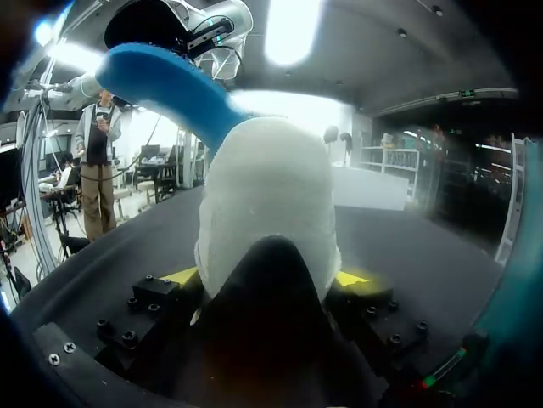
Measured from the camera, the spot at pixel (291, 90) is 3.9 m away.
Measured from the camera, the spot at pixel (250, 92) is 3.9 m away.
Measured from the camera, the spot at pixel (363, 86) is 3.3 m away.
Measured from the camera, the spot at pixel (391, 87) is 2.6 m away.
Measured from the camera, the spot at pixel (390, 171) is 3.2 m away.
